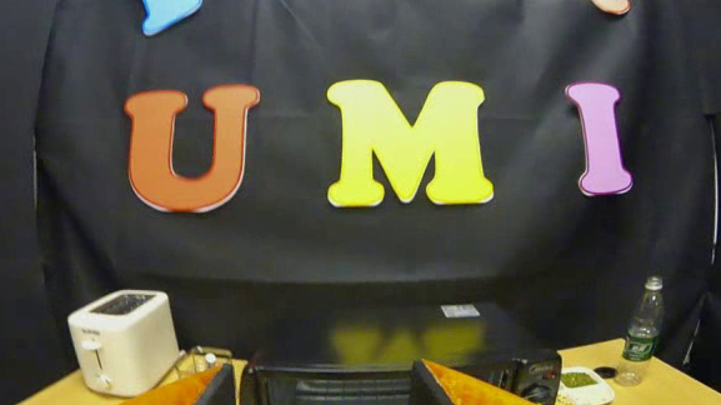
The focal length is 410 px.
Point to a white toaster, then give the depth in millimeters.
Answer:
(120, 341), 458 millimeters

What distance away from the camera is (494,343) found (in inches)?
14.65

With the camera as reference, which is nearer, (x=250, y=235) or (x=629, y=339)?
(x=629, y=339)

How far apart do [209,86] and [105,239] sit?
427 millimetres

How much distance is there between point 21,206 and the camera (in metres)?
0.62

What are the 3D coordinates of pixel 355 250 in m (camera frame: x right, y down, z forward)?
(-0.008, 0.101, 0.729)

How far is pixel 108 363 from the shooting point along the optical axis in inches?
17.64

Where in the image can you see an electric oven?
(362, 400)

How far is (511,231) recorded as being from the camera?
0.74 meters

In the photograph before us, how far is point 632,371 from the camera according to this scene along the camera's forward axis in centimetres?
46.1

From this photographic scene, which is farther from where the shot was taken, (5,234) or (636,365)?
(5,234)

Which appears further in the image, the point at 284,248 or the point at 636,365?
the point at 284,248

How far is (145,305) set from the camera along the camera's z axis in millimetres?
552

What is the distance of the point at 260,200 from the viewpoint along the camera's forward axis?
28.85 inches

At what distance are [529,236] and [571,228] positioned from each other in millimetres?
104

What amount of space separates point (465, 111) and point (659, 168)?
0.51 m

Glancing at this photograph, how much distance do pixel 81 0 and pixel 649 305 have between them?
139.9 centimetres

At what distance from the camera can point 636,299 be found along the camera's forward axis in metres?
0.74

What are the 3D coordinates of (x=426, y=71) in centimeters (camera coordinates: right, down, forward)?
(14.0, -30.5, 77.7)
